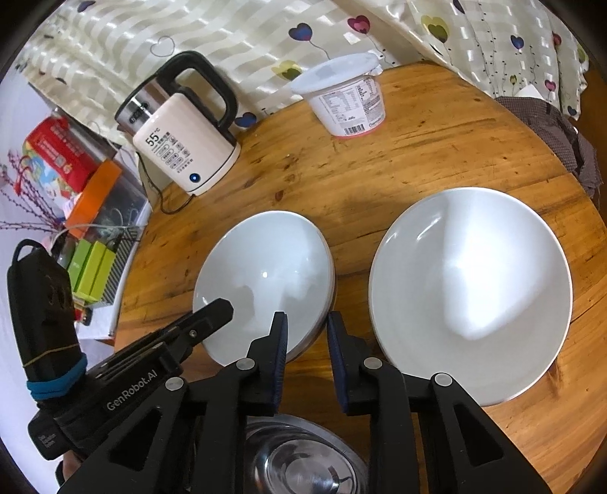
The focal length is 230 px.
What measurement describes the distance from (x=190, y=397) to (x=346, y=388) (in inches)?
2.10

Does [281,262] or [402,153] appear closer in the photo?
[281,262]

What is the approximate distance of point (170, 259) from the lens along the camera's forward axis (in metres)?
0.346

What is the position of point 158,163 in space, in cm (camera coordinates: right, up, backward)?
(-25.9, 16.9, -33.6)

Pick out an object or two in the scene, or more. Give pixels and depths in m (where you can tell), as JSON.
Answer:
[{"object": "kettle", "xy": [182, 151], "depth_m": 0.324}, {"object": "larger white bowl", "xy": [470, 293], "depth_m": 0.114}, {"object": "smaller white bowl", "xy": [265, 274], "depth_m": 0.182}, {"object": "lidded plastic tub", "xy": [345, 98], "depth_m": 0.213}, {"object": "steel bowl", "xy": [303, 459]}]

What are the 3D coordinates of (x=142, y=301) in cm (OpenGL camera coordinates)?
(-29.1, -7.8, -34.4)

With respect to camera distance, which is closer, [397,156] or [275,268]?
[275,268]

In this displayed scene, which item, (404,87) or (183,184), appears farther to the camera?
(183,184)

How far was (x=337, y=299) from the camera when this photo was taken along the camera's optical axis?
18.2cm

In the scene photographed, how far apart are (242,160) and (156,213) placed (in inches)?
11.80

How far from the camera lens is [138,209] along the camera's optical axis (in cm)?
61.6

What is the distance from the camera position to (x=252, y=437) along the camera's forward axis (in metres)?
0.126

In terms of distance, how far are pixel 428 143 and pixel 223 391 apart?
0.275 metres

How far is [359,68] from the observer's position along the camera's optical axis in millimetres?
184

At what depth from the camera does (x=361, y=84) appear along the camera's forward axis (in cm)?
19.7

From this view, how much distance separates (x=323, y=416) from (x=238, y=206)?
0.891 ft

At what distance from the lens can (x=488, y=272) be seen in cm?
10.7

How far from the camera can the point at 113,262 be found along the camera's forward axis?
45.9 centimetres
